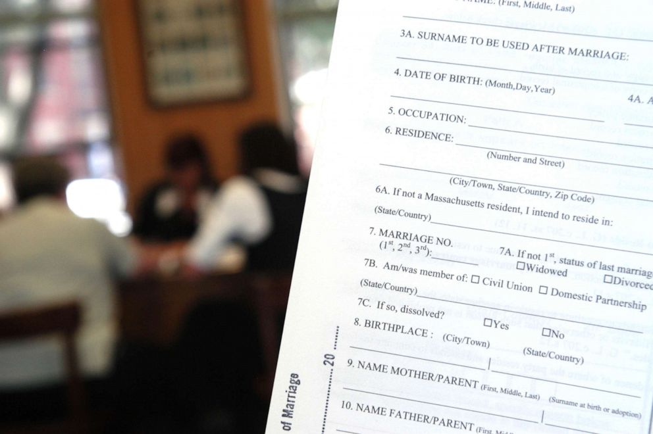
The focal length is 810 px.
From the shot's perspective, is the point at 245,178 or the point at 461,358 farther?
the point at 245,178

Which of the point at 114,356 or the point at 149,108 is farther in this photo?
the point at 149,108

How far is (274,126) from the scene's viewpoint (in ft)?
8.98

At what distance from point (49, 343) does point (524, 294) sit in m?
1.82

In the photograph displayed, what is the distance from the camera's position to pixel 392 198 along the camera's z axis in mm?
621

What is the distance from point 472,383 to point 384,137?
0.65 ft

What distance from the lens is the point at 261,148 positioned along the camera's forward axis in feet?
8.62

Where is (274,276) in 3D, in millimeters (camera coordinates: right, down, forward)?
(-142, 162, 2195)

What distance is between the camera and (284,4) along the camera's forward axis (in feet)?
16.1

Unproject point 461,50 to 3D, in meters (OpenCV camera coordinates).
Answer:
(0.10, -0.13, 0.61)

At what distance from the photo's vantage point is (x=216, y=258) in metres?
2.53

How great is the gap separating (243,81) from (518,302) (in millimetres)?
4226

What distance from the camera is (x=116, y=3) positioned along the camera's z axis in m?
4.62

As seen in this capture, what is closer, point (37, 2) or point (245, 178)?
point (245, 178)

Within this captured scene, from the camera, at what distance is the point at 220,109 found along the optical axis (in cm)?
470

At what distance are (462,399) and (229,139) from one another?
4.19 metres

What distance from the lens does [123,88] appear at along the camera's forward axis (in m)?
4.65

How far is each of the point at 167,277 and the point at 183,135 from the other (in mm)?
1232

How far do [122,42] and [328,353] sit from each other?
4.33 m

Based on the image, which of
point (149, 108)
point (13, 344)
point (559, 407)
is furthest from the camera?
point (149, 108)

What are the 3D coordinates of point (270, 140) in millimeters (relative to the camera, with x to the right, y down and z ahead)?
(-187, -254, 2678)

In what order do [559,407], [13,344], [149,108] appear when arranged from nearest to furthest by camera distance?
[559,407] < [13,344] < [149,108]

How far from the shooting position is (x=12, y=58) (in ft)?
15.7
